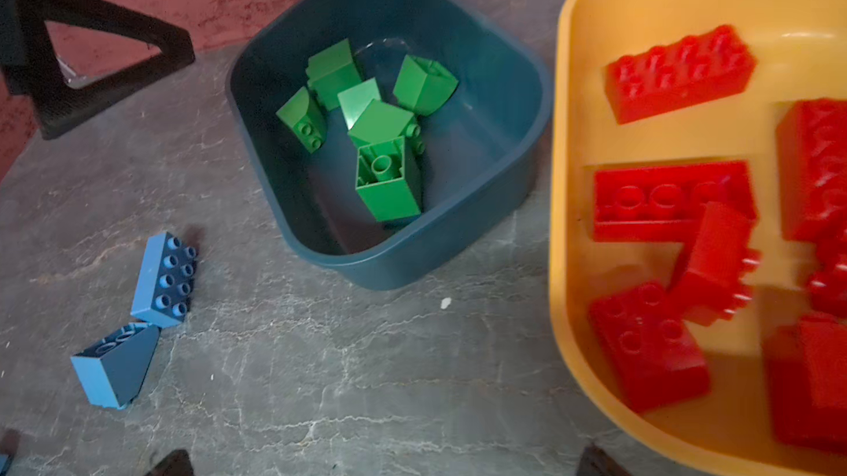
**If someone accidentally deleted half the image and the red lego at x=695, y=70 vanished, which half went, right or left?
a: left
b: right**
b

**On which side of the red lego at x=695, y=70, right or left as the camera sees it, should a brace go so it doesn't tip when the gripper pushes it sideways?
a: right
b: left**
a

